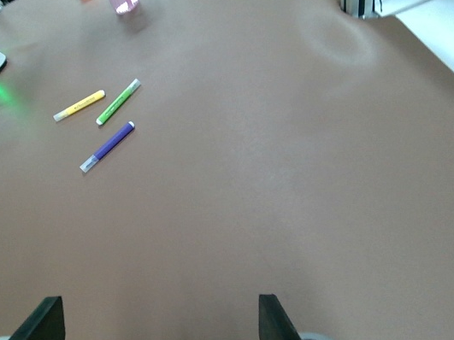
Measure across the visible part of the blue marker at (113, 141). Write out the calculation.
Physical size ≈ 13.1 cm
Endpoints: (82, 169), (134, 123)
Apparent size = sqrt((134 - 82)^2 + (169 - 123)^2) = 69 px
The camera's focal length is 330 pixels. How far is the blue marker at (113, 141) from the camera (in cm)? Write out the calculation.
Depth = focal length * physical size / apparent size = 330 * 13.1 / 69 = 62.7 cm
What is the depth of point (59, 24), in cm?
114.0
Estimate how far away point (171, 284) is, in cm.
43.0
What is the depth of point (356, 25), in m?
0.585
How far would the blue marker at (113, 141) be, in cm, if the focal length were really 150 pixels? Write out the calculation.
Depth = focal length * physical size / apparent size = 150 * 13.1 / 69 = 28.5 cm
